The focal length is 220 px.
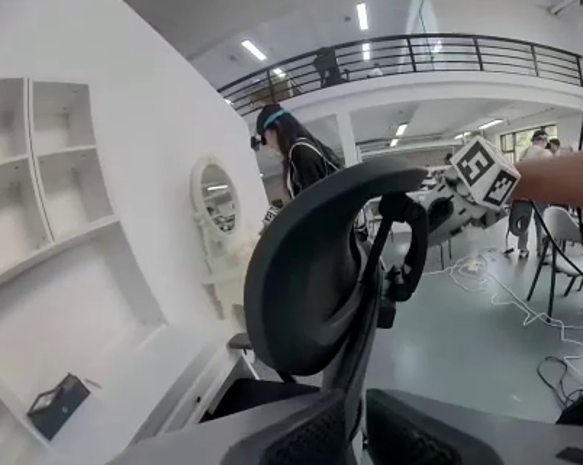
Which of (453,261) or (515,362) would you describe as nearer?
(515,362)

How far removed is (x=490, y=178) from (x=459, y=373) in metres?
1.228

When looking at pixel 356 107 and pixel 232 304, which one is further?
pixel 356 107

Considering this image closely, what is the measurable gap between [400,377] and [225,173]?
6.658ft

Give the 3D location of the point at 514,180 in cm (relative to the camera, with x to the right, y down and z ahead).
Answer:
(30.4, -9.7, 21.5)

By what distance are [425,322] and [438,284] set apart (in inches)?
23.86

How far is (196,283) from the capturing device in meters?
1.461

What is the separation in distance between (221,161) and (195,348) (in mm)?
1656

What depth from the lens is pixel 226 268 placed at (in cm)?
158.3

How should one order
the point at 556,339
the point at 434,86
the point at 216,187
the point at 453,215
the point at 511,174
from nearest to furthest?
1. the point at 511,174
2. the point at 453,215
3. the point at 556,339
4. the point at 216,187
5. the point at 434,86

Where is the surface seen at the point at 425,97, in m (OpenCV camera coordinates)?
(2.042, -2.414, 3.084)

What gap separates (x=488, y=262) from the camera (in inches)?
69.49

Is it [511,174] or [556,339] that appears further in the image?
[556,339]

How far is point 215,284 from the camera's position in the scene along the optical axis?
1511 mm

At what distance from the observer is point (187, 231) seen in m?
1.505

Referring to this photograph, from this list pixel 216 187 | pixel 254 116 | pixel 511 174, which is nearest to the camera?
pixel 511 174

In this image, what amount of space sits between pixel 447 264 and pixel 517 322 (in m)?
1.201

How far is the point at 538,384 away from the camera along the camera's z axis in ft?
1.517

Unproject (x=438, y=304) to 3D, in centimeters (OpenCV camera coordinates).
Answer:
(119.7, 57.0, 145.2)

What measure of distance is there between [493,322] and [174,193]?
2.363 m

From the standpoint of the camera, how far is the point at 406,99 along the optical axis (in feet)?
10.527

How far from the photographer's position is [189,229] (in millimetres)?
1525

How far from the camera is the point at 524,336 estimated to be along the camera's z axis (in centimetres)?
76.3
